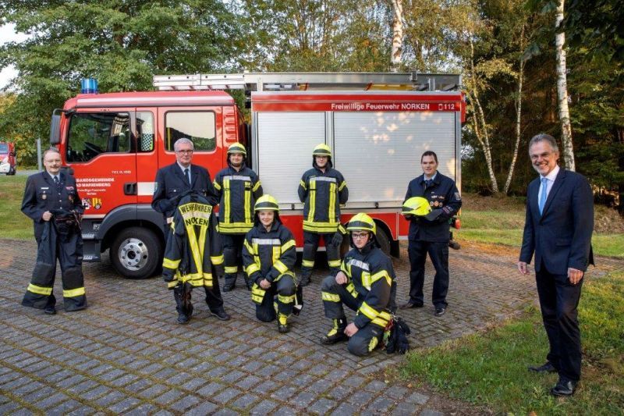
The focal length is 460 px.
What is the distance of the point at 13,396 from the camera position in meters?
3.21

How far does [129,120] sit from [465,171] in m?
17.3

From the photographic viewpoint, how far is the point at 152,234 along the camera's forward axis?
6395mm

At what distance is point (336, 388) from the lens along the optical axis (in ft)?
10.9

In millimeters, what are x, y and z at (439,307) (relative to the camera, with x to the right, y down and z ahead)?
(1388, 1087, 4996)

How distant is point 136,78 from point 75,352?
28.0ft

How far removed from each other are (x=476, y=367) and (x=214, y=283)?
2.65m

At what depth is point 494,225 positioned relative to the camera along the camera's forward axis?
46.3 ft

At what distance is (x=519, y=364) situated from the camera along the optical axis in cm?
365

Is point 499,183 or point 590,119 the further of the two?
point 499,183

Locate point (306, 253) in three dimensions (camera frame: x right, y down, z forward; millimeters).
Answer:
(-79, 608, 6172)

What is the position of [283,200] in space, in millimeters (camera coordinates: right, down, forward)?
(-403, -110, 6496)

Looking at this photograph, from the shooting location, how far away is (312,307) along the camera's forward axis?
206 inches

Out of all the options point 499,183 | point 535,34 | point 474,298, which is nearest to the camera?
point 535,34

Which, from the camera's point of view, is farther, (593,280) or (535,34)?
(593,280)

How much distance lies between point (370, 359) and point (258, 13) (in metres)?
15.0

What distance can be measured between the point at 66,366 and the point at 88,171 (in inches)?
127

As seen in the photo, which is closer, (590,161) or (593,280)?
(593,280)

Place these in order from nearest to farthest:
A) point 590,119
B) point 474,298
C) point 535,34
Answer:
1. point 535,34
2. point 474,298
3. point 590,119

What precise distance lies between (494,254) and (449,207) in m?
4.25

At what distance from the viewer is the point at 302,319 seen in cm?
482

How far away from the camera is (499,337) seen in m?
4.27

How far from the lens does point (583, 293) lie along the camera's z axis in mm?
5777
